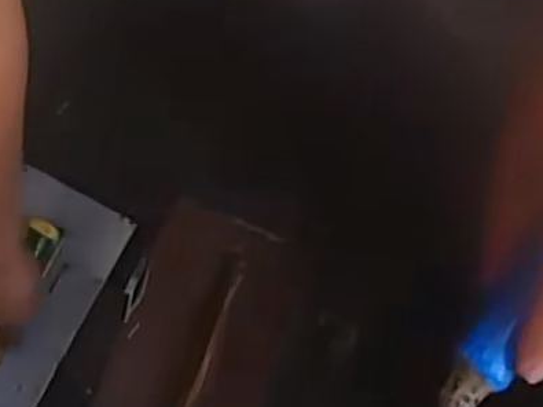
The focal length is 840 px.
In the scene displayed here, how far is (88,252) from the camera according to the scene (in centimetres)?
74.9

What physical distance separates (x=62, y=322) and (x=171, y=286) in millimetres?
102

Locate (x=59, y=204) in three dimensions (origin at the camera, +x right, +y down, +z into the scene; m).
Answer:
(-0.190, 0.001, 0.737)

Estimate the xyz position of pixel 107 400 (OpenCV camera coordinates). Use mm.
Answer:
(-146, 176, 737)

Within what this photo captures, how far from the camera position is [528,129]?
342 mm

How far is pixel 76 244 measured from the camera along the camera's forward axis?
747 millimetres

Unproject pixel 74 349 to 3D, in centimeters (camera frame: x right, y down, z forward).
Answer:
(-17.7, 13.1, 74.0)

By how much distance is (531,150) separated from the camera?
34.1cm

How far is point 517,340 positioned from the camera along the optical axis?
33.8 centimetres

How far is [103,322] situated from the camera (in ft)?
2.44

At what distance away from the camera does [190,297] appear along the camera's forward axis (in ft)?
2.50

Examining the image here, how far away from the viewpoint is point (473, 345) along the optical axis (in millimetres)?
343

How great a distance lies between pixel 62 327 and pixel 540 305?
508 millimetres

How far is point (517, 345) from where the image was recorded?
0.34 meters
